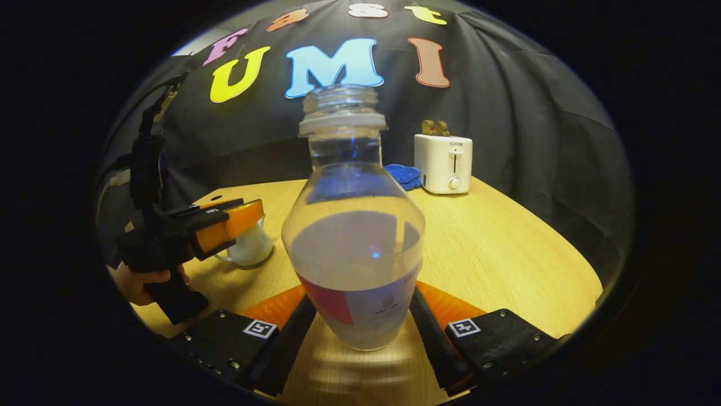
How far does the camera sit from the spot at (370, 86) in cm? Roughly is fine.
46
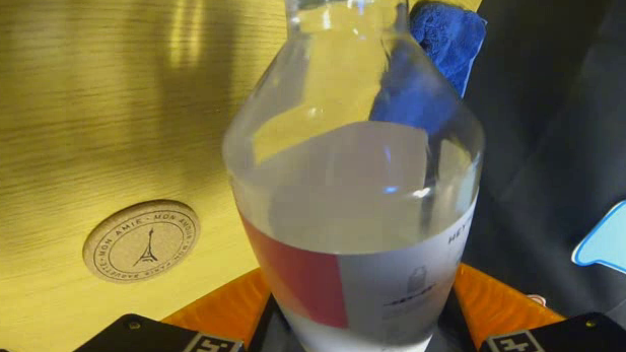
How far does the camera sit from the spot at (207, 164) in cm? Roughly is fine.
22
